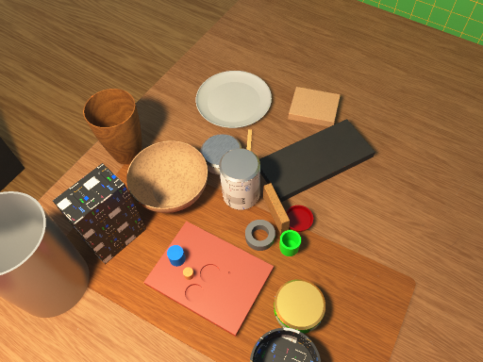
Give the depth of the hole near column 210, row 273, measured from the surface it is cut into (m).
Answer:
Roughly 0.005 m
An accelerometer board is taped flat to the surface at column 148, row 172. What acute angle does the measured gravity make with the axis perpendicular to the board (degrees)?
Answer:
Roughly 47 deg
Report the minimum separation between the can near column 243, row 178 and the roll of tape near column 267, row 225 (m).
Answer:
Roughly 0.035 m
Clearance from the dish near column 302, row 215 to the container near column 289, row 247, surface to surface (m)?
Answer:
Roughly 0.015 m
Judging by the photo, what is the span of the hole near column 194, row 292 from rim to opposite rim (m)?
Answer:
Roughly 0.033 m
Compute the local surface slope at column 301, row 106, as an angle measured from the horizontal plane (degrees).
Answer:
Roughly 0 deg
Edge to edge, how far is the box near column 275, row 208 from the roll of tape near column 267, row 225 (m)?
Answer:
Roughly 0.011 m
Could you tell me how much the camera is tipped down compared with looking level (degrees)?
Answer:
Roughly 58 deg
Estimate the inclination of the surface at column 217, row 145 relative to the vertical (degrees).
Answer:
Roughly 90 deg
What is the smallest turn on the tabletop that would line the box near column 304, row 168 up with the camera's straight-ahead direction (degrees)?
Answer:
Roughly 65 deg
